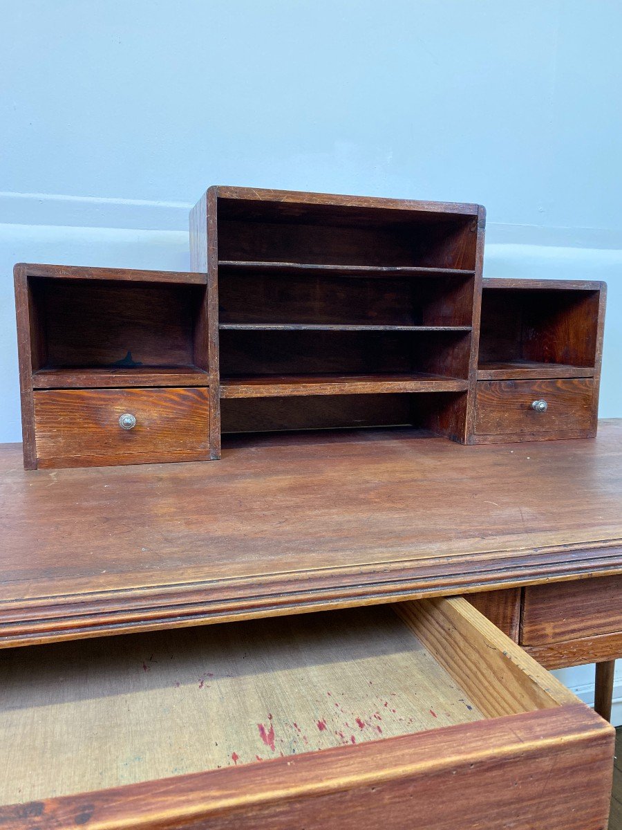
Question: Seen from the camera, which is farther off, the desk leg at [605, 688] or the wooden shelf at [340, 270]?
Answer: Between the desk leg at [605, 688] and the wooden shelf at [340, 270], the more distant from the lens is the desk leg.

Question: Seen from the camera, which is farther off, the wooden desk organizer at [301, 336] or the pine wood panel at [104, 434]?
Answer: Between the wooden desk organizer at [301, 336] and the pine wood panel at [104, 434], the more distant from the lens is the wooden desk organizer.

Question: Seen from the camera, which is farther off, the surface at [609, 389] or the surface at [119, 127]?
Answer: Between the surface at [609, 389] and the surface at [119, 127], the more distant from the lens is the surface at [609, 389].

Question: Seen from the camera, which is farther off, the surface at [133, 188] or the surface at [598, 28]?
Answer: Between the surface at [133, 188] and the surface at [598, 28], the more distant from the lens is the surface at [598, 28].

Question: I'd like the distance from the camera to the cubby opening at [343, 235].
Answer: Seen from the camera, the cubby opening at [343, 235] lies at a depth of 121.9 cm.

